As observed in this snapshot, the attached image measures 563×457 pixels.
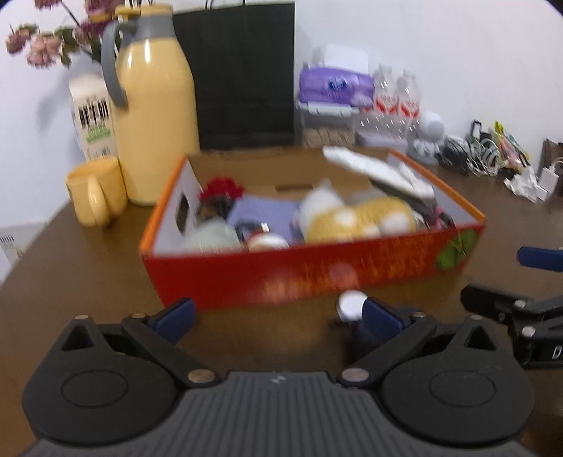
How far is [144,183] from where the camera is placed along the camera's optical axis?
35.3 cm

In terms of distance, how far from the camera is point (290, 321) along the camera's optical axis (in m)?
0.21

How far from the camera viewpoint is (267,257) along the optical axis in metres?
0.18

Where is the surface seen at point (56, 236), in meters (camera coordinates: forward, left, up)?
(0.305, 0.355, -0.003)

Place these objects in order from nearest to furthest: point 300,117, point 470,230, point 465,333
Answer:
1. point 465,333
2. point 470,230
3. point 300,117

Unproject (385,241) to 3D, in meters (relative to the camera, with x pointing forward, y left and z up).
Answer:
(0.194, -0.083, -0.005)

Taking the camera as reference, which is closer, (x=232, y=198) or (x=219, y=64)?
(x=232, y=198)

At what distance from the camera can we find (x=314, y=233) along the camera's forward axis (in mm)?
225

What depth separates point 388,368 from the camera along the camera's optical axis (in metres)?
0.06

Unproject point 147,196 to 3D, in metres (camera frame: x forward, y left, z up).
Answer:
(0.365, 0.202, 0.058)

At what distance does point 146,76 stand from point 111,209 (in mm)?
201

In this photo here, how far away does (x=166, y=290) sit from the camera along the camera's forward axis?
191 millimetres

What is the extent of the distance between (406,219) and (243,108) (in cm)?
37.2

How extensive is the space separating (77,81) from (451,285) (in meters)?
0.66

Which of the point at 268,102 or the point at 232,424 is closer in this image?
the point at 232,424

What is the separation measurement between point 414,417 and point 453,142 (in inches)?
28.74

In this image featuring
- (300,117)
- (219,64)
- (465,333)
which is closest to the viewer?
(465,333)

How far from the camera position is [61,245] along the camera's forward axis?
287 mm

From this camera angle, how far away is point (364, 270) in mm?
212

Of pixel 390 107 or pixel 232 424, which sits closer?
pixel 232 424

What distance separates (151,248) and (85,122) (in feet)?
1.22

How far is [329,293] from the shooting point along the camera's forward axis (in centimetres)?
23.2

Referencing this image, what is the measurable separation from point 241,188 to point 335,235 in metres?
0.19
